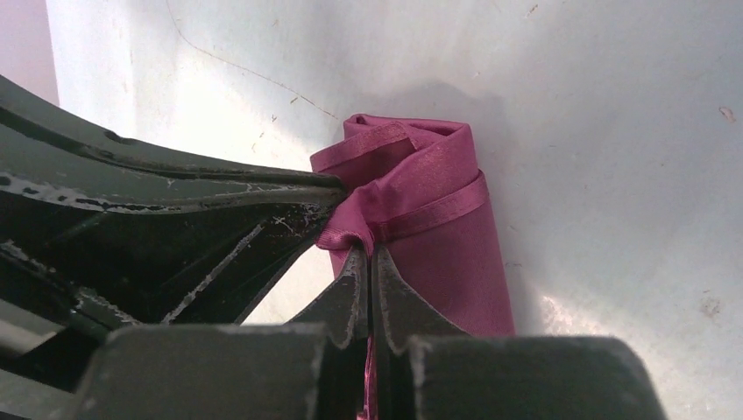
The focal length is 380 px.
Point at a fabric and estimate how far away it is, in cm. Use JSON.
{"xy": [416, 209], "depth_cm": 13.3}
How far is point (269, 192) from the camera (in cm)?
12.6
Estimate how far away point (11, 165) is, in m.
0.077
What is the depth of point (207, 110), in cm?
24.0
